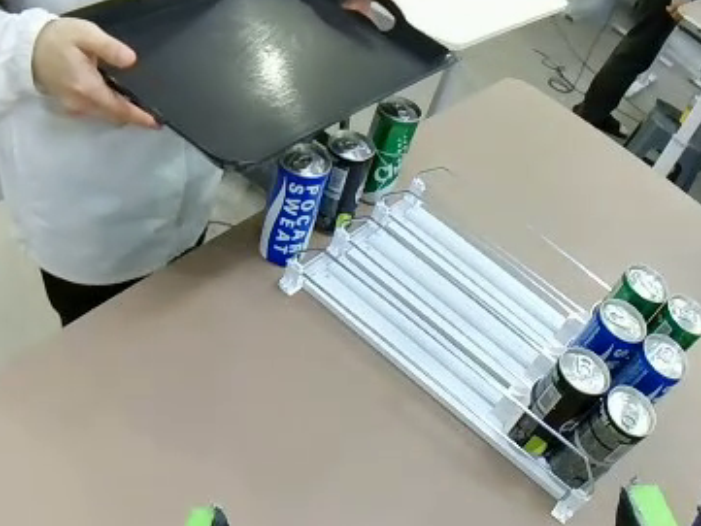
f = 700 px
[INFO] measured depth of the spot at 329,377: 671 mm
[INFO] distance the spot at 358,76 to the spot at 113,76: 252 mm
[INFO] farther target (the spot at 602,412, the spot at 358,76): the spot at 358,76
